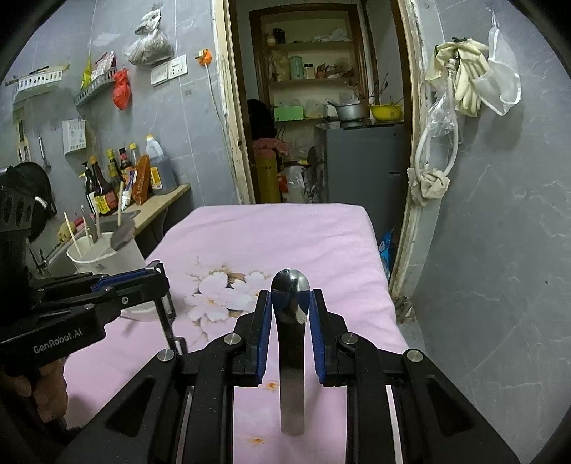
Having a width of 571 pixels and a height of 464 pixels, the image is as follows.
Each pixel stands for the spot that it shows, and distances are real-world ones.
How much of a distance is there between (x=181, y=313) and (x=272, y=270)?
0.160m

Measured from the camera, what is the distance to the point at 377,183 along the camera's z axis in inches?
44.64

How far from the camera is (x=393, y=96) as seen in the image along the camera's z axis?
101.4 cm

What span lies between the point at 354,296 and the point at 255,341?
0.238 meters

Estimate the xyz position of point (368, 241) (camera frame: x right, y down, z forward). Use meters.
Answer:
(0.154, 0.001, 0.394)

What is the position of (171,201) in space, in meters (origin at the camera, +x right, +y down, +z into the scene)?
(-0.420, -0.144, 0.714)

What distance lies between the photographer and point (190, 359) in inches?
2.81

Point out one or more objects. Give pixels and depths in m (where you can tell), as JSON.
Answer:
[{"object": "steel spoon", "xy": [291, 321], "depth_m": 0.115}, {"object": "open doorway", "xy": [321, 124]}]

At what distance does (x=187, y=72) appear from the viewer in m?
0.570

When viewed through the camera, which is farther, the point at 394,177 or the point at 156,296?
the point at 394,177

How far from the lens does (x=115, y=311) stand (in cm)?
9.5

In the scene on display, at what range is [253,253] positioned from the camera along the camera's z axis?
1.276ft

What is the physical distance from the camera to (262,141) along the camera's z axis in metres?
1.617

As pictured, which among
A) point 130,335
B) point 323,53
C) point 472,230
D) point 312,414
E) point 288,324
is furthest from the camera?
point 323,53

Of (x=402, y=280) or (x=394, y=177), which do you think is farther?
(x=394, y=177)

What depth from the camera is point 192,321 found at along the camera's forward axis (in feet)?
0.879

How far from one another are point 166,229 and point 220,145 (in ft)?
1.619

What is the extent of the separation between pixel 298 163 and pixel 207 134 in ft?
3.968
